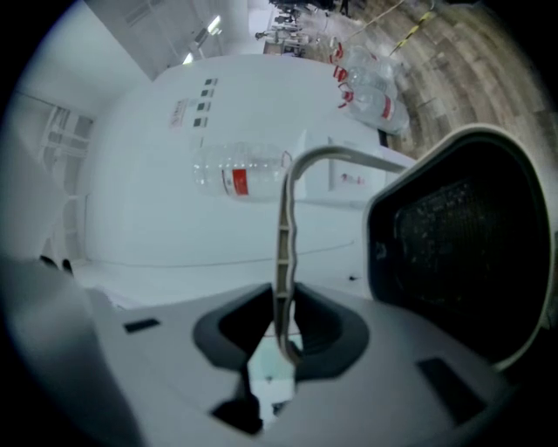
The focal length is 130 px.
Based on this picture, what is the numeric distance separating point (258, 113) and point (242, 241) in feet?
2.687

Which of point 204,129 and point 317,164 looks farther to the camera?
point 204,129

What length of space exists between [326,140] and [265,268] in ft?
2.490

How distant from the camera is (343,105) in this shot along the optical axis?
0.641 m

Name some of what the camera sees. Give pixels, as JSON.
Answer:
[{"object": "container", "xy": [462, 254]}, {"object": "thin handle", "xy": [283, 254]}]

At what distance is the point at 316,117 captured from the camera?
72.9 centimetres

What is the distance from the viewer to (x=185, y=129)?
0.664 metres

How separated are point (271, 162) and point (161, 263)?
1003 millimetres

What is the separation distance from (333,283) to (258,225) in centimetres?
64.3

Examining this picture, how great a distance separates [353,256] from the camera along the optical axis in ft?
2.708

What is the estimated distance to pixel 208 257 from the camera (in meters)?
0.764

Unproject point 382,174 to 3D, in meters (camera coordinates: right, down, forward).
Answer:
(0.485, -0.226, 0.512)

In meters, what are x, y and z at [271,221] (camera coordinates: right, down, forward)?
(-0.050, -0.003, 0.780)

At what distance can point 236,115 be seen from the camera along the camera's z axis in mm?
690

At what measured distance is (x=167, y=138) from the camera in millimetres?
655

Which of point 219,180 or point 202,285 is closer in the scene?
point 219,180

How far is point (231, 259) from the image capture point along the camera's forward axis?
778 mm
